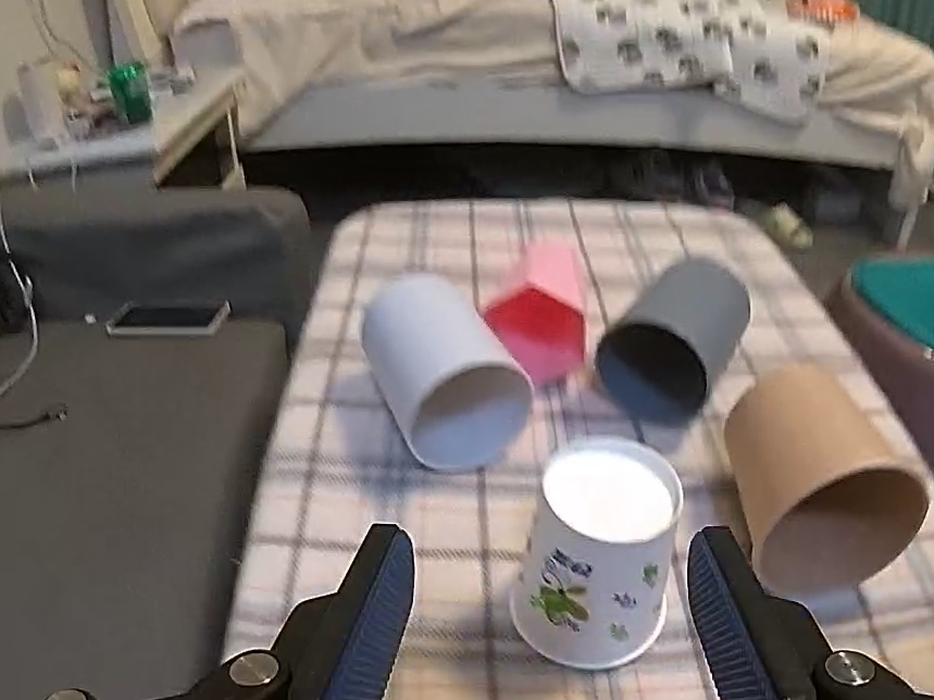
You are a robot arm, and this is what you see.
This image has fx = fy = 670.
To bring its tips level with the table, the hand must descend 16 cm.
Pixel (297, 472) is 0 cm above the table.
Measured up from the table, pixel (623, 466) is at 8 cm.
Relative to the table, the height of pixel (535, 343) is 3 cm.
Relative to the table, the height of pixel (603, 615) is 4 cm.
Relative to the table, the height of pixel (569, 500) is 8 cm.
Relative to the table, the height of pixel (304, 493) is 0 cm.
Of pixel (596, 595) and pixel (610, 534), pixel (596, 595) is lower.
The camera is 27 cm above the table.
